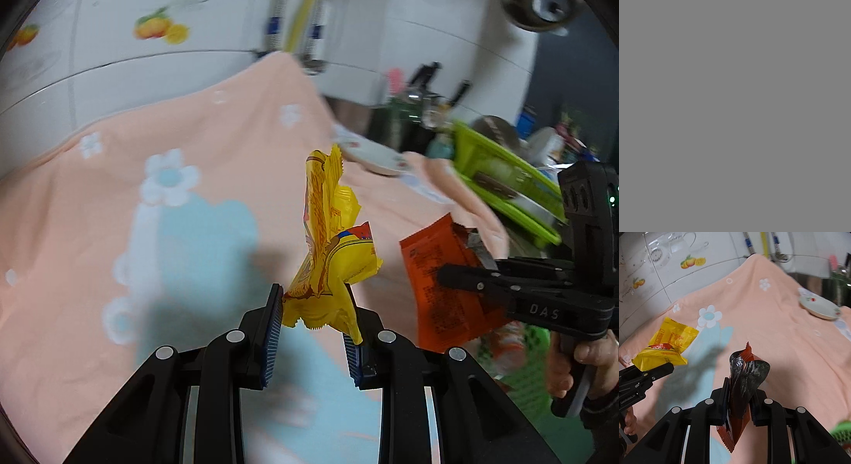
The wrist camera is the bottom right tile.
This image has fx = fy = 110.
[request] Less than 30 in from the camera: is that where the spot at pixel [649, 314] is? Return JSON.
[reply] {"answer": true}
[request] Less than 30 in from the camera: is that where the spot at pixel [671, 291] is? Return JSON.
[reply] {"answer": true}
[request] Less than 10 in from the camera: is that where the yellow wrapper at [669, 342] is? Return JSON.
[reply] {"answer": true}
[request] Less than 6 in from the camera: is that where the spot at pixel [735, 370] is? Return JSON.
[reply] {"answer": true}
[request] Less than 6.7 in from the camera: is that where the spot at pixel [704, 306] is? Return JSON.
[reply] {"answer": false}
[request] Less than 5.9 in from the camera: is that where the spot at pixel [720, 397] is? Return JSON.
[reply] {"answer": true}
